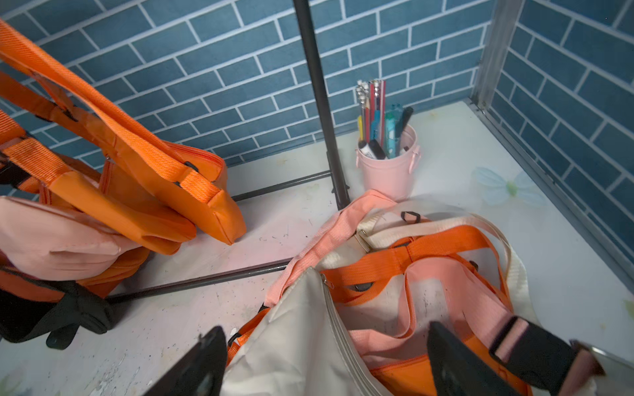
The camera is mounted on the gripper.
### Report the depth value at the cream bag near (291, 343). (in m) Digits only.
0.205

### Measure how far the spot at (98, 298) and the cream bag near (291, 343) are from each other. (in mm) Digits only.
334

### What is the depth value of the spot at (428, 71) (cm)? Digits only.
51.4

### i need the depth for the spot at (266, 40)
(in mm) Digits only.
461

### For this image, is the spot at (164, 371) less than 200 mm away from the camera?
no

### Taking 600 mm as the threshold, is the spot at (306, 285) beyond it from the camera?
no

